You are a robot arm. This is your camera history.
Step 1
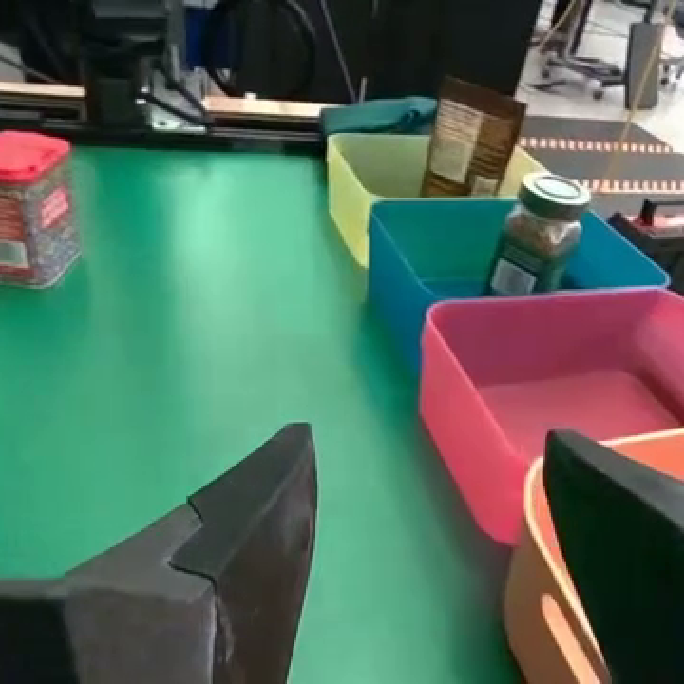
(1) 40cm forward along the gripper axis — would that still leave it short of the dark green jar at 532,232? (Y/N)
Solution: N
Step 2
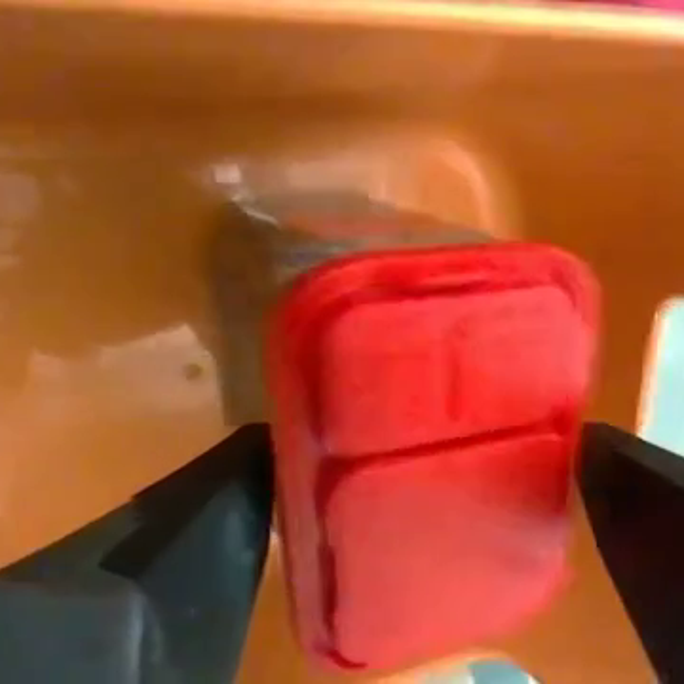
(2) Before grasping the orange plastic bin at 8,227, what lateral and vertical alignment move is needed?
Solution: Left by 9cm, up by 3cm
